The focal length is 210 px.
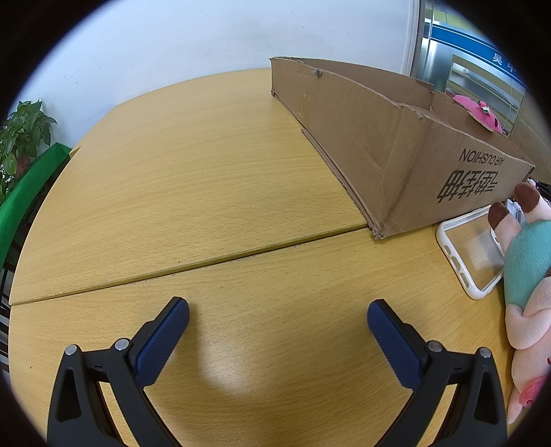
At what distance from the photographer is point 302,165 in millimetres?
187

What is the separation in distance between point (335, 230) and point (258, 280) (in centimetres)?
6.3

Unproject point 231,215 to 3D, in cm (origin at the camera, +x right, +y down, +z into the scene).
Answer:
(-3.2, -1.6, 15.1)

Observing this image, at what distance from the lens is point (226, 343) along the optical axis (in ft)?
0.33

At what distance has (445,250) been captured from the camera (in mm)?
126

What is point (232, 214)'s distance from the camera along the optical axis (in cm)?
15.1

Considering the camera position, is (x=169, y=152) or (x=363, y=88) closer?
(x=363, y=88)

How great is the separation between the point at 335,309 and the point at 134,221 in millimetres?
167

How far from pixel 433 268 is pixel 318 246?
0.09m

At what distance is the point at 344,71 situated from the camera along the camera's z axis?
273 millimetres

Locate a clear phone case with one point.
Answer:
(472,248)

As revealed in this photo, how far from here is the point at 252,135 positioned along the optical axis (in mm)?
223

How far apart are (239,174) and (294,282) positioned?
11.0cm

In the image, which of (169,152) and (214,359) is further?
(169,152)

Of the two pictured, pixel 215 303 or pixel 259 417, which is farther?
pixel 215 303

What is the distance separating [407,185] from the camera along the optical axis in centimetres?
9.3

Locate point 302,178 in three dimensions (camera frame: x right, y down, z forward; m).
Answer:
(0.022, -0.050, 0.174)

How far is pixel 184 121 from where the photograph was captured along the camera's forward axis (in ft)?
0.88
